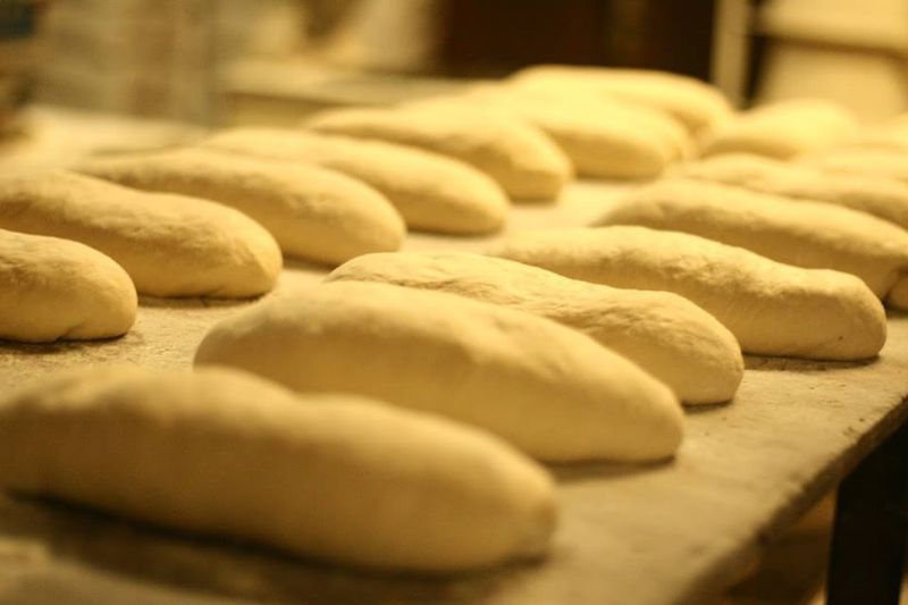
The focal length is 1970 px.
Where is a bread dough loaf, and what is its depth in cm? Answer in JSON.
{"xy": [457, 367], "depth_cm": 102.2}
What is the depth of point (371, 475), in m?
0.91
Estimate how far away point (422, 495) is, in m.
0.91
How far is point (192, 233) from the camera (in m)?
1.32
